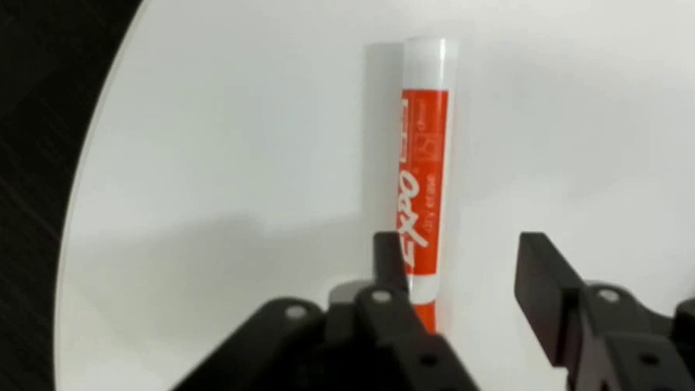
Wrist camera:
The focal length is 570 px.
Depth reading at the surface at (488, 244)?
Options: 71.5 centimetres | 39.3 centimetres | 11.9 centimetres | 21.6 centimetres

21.6 centimetres

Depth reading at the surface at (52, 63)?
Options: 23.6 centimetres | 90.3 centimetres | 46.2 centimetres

90.3 centimetres

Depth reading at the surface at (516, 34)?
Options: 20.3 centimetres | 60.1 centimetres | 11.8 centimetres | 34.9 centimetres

20.3 centimetres

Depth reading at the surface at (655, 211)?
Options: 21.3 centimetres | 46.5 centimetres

21.3 centimetres

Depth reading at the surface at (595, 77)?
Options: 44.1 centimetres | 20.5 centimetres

20.5 centimetres

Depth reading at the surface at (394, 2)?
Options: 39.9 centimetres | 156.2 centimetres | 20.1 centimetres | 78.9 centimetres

20.1 centimetres

